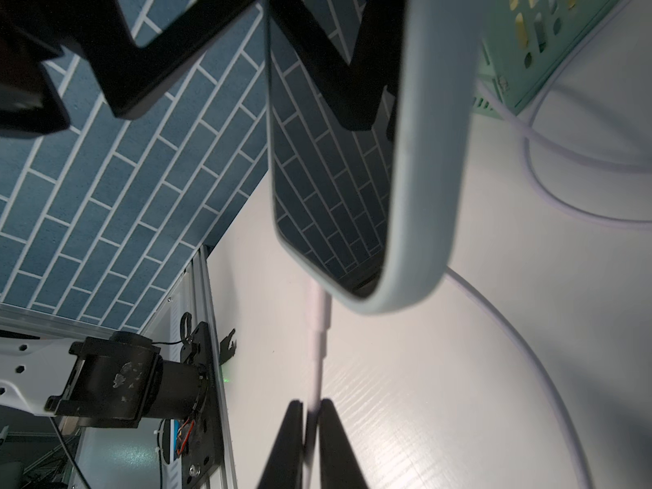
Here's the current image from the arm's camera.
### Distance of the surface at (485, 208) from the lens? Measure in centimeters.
21.2 centimeters

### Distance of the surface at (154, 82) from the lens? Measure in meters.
0.066 meters

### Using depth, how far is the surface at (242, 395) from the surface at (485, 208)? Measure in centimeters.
29.3 centimeters

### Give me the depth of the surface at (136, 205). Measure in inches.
18.5 inches

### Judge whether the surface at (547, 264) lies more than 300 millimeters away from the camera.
no

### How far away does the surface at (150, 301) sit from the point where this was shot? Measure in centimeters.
57.5 centimeters

